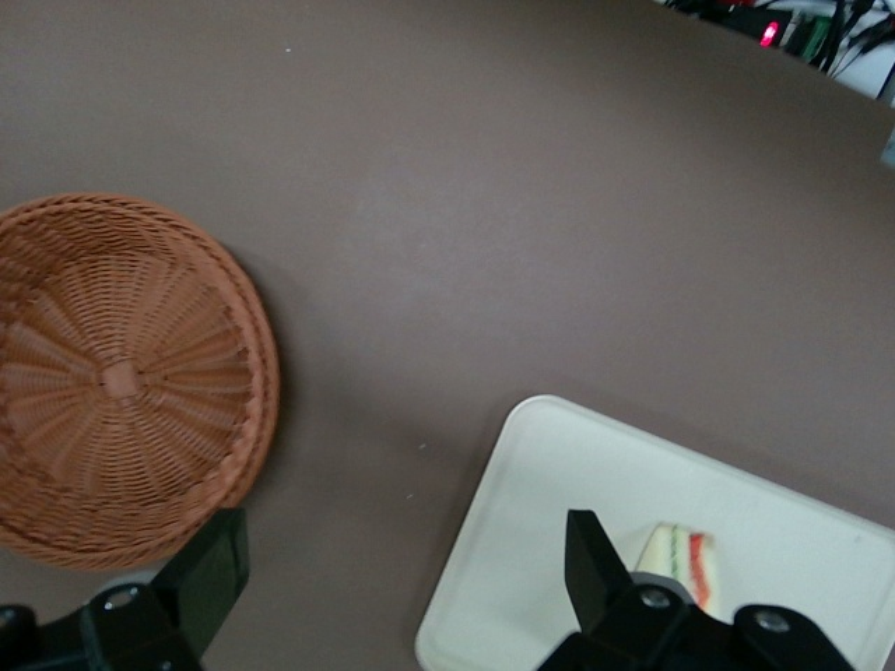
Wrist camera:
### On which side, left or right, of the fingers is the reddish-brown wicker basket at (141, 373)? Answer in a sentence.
With respect to the fingers, the reddish-brown wicker basket at (141, 373) is located on the left.

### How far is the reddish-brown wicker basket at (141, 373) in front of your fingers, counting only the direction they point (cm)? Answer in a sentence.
The reddish-brown wicker basket at (141, 373) lies ahead of the gripper tips, along the gripper axis, by 29.8 centimeters.

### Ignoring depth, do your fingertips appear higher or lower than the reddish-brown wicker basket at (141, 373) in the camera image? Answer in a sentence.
The fingertips are lower in the camera image.

